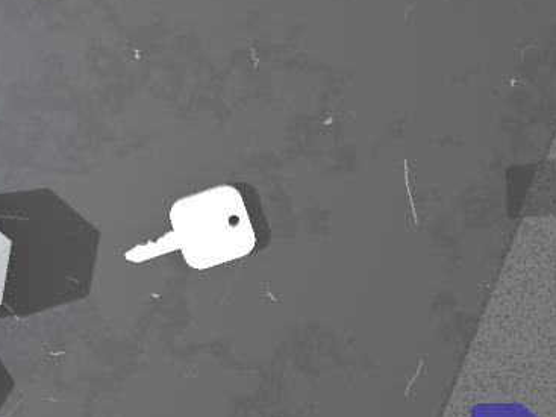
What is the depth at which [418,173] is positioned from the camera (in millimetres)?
199

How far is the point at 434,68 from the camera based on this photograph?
0.626ft

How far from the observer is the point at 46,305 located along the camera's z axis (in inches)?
7.66

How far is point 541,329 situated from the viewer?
220mm

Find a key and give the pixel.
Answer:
(203, 229)

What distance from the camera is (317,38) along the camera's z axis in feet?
0.604

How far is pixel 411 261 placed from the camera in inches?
8.11

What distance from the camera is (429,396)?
0.219 m

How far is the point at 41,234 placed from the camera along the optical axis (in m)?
0.188
